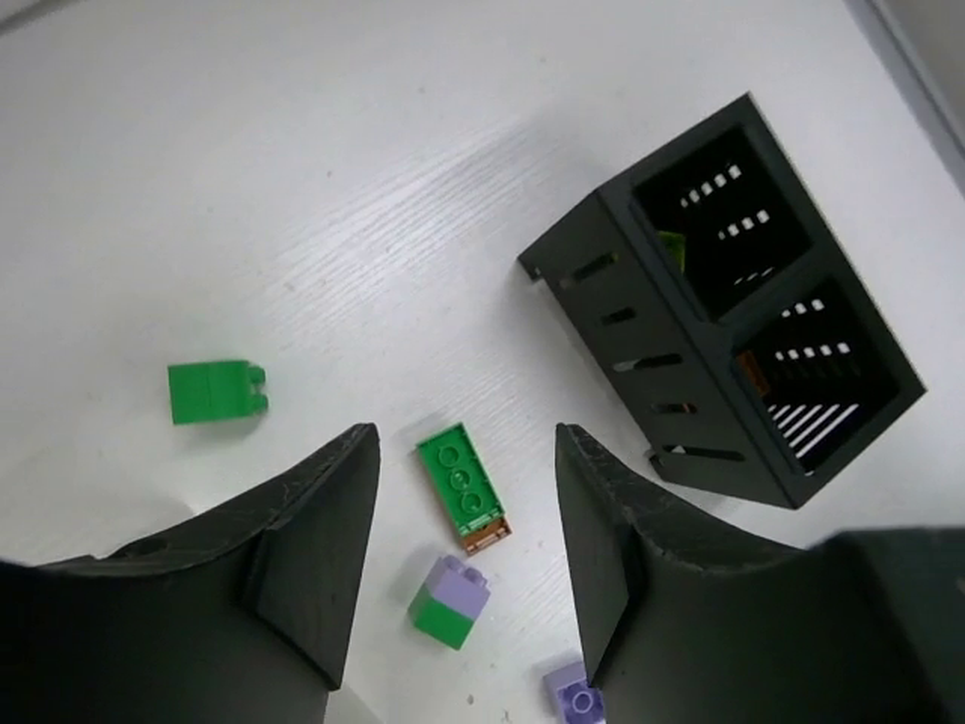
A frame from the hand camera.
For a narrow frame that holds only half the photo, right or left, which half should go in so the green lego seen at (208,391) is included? Left.
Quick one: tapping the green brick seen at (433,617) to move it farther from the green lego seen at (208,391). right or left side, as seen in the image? Left.
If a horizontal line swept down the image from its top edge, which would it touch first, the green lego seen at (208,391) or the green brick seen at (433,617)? The green lego.
